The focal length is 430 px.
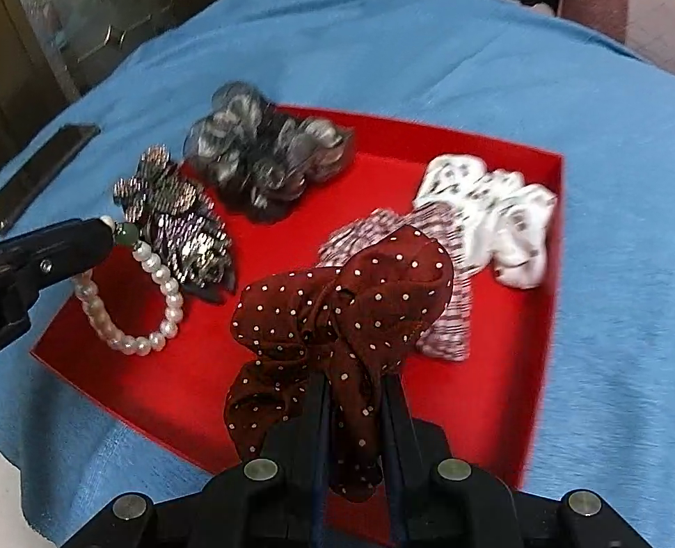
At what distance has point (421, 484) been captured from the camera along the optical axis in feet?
0.235

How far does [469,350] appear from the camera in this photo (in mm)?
194

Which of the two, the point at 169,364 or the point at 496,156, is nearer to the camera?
the point at 169,364

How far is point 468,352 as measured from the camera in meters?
0.194

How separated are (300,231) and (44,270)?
0.157 metres

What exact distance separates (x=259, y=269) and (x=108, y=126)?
0.993ft

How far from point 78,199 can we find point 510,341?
34.8cm

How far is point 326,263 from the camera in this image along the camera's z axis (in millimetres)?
204

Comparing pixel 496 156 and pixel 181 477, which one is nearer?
pixel 181 477

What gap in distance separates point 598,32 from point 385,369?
1.974ft

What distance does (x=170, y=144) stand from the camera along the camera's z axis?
0.346 metres

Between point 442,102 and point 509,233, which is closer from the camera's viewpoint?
point 509,233

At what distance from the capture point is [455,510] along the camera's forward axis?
0.220 ft

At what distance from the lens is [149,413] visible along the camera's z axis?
19.1 cm

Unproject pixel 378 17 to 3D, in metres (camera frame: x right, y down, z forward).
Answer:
(0.051, -0.325, 0.469)

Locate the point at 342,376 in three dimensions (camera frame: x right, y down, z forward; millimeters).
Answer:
(1, 26, 108)

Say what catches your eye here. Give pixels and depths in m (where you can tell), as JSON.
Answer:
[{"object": "red tray", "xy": [548, 325], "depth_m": 0.166}, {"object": "bracelet", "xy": [128, 315]}, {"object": "blue bed cover", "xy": [635, 129], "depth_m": 0.299}, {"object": "grey scrunchie", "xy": [263, 154], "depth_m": 0.238}, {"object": "dark red polka-dot scrunchie", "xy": [343, 311], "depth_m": 0.120}]

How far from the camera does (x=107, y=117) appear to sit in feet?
1.342
